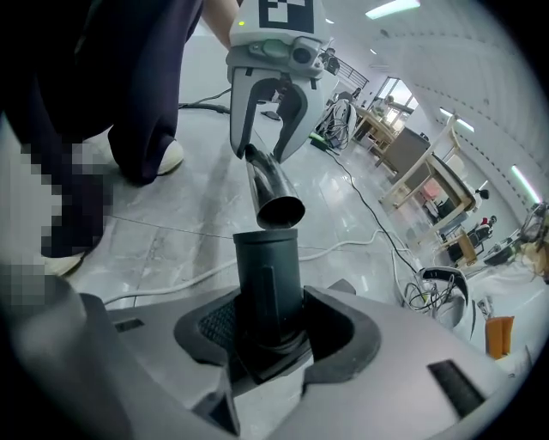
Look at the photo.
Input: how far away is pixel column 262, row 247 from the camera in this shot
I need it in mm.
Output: Pixel column 262, row 247 sits about 85mm away.
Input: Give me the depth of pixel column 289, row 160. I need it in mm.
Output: I'd say 510mm.
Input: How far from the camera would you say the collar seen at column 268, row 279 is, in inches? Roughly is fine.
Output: 3in.
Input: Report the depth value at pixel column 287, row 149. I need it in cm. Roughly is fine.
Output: About 13cm.
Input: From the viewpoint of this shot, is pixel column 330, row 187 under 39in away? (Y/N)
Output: Y
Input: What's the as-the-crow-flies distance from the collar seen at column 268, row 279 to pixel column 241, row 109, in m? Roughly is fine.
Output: Just about 0.16m.
